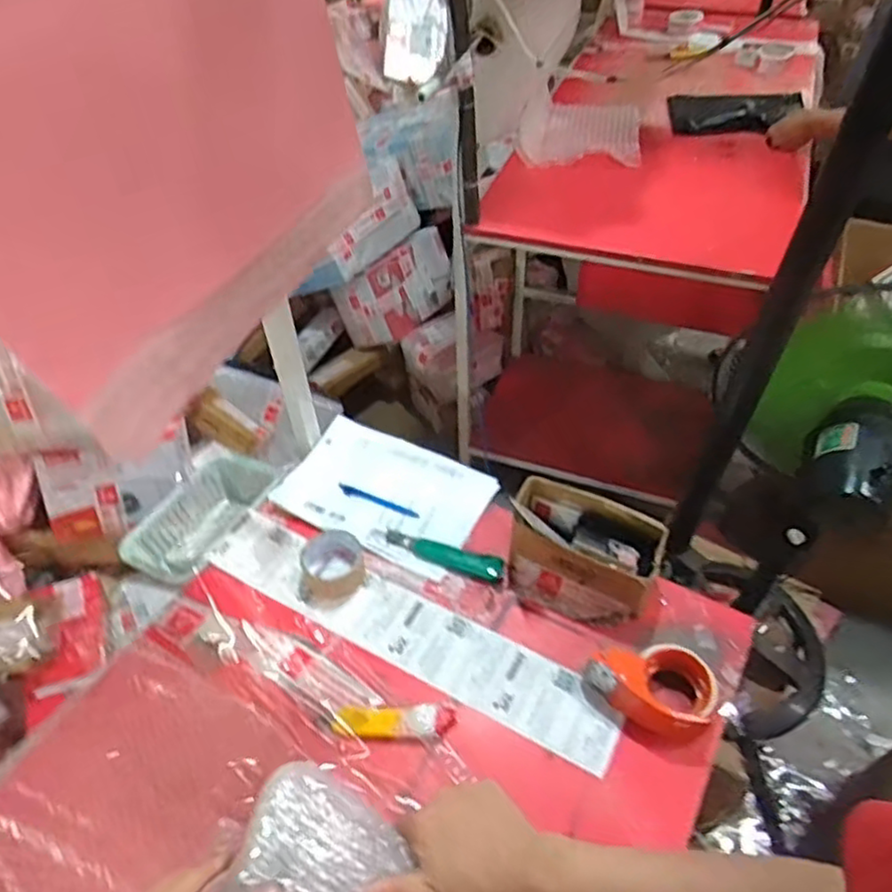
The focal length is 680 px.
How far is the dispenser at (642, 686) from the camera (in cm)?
81.3
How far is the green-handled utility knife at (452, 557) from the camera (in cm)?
97.6
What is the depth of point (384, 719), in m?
0.80
